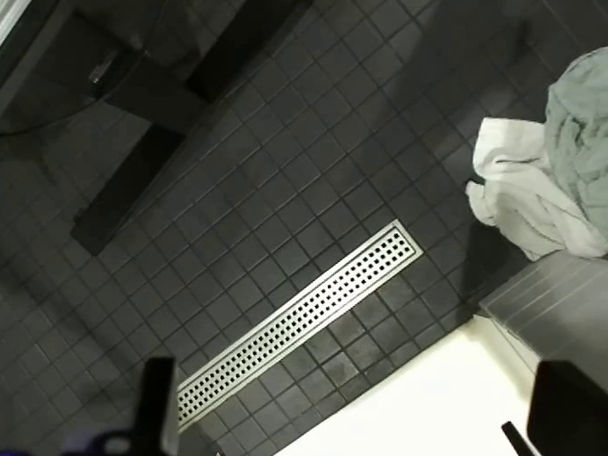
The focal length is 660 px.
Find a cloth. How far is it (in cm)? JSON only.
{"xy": [519, 204], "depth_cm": 103.9}
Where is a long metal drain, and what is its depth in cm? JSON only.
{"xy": [383, 255], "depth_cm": 113.6}
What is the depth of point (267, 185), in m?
1.165
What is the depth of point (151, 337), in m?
1.259
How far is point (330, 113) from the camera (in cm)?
112.2
